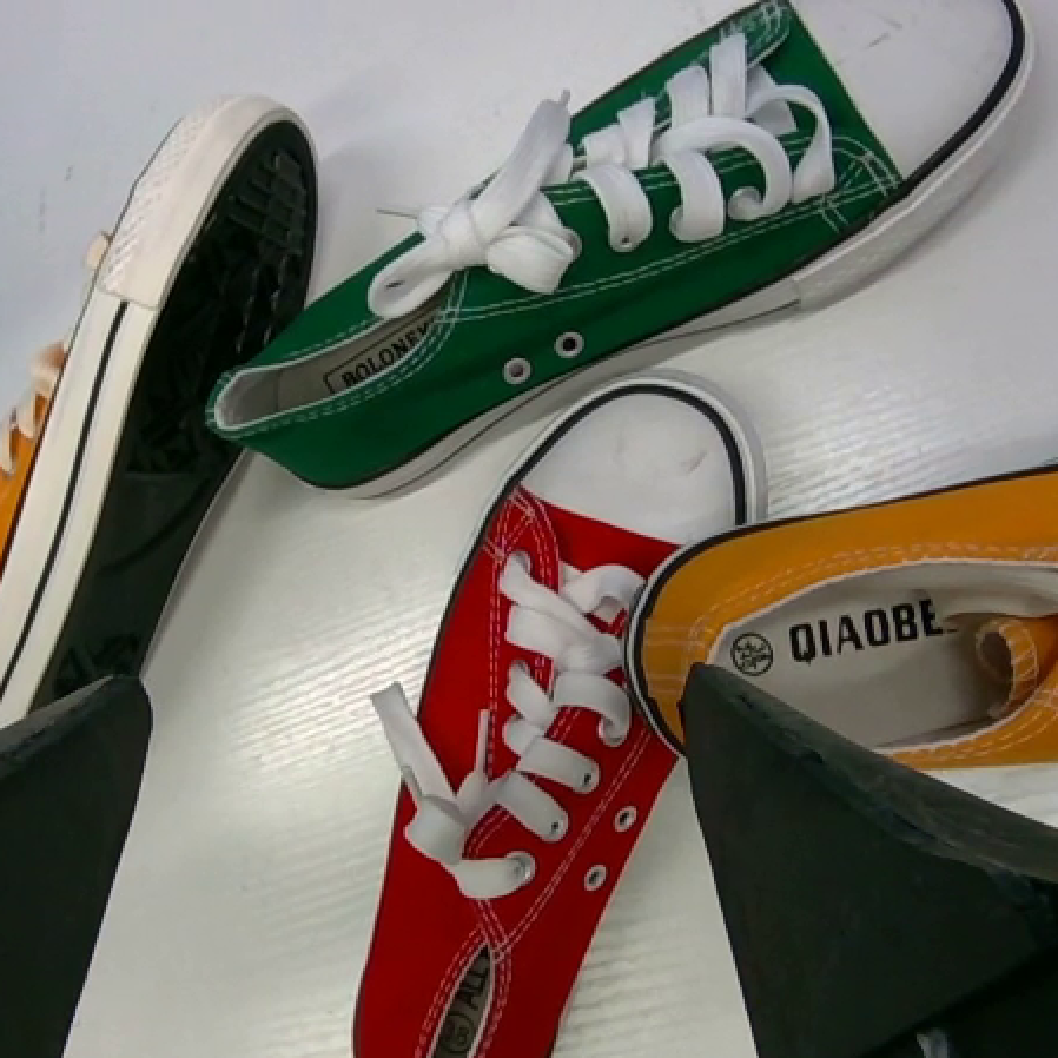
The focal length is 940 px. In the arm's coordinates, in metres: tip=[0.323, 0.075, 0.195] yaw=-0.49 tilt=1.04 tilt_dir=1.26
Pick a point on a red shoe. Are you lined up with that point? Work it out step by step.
Red shoe: at (524, 804)
Going straight down, the gripper lands at: (547, 695)
Gap right in the picture ≈ -0.005 m
Gap up in the picture ≈ -0.027 m
Picture right, in the arm's axes = (cos(yaw), sin(yaw)) = (cos(-0.49), sin(-0.49)) = (0.882, -0.471)
Picture up, in the arm's axes = (-sin(yaw), cos(yaw)) = (0.471, 0.882)
Move = gap right · picture right + gap up · picture up = -0.005 · (0.882, -0.471) + (-0.027) · (0.471, 0.882) = (-0.017, -0.021) m
Target = tip + move = (0.323, 0.075) + (-0.017, -0.021) = (0.306, 0.054) m
Length of the move = √((-0.017)² + (-0.021)²) = 0.027 m
Lined up (within 0.02 m)? 0.027 ≥ 0.02, so no
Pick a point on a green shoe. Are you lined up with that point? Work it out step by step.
Green shoe: at (630, 236)
Going straight down, the gripper lands at: (547, 695)
Gap right in the picture ≈ 0.028 m
Gap up in the picture ≈ 0.122 m
Picture right, in the arm's axes = (cos(yaw), sin(yaw)) = (cos(-0.49), sin(-0.49)) = (0.882, -0.471)
Picture up, in the arm's axes = (-sin(yaw), cos(yaw)) = (0.471, 0.882)
Move = gap right · picture right + gap up · picture up = 0.028 · (0.882, -0.471) + 0.122 · (0.471, 0.882) = (0.082, 0.094) m
Target = tip + move = (0.323, 0.075) + (0.082, 0.094) = (0.405, 0.169) m
Length of the move = √(0.082² + 0.094²) = 0.125 m
Lined up (within 0.02 m)? 0.125 ≥ 0.02, so no
